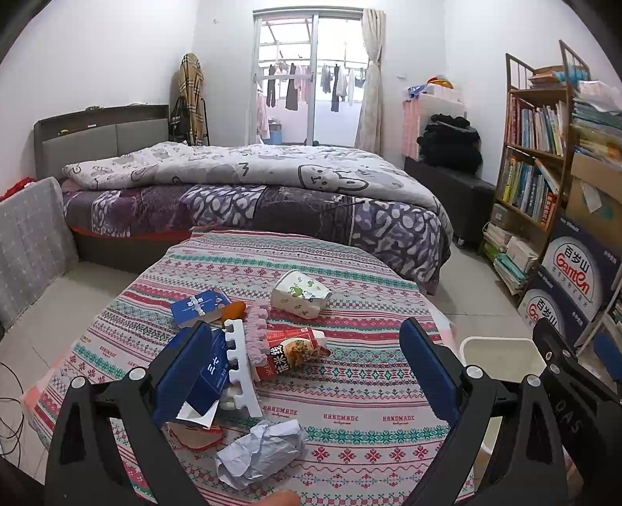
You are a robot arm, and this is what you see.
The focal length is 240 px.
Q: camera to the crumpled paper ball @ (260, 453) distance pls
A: around 0.156 metres
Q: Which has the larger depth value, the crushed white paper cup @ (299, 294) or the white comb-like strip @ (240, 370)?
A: the crushed white paper cup
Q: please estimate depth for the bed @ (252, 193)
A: around 0.686 metres
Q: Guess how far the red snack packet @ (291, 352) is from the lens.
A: around 0.269 metres
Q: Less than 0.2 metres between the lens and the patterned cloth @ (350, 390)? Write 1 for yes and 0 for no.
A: 0
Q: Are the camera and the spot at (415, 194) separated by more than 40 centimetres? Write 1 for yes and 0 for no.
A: 1
